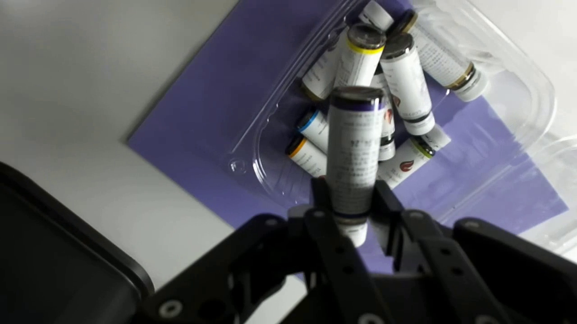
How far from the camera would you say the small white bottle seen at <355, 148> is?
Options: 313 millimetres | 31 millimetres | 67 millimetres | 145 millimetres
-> 145 millimetres
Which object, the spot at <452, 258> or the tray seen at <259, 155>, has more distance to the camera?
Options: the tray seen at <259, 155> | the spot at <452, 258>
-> the tray seen at <259, 155>
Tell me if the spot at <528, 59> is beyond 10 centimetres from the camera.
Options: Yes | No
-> Yes
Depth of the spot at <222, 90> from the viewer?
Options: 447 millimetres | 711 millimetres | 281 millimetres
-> 281 millimetres
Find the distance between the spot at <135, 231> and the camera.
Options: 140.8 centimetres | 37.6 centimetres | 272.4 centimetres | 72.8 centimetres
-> 37.6 centimetres
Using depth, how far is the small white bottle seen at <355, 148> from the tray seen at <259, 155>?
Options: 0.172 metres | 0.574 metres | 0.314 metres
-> 0.172 metres
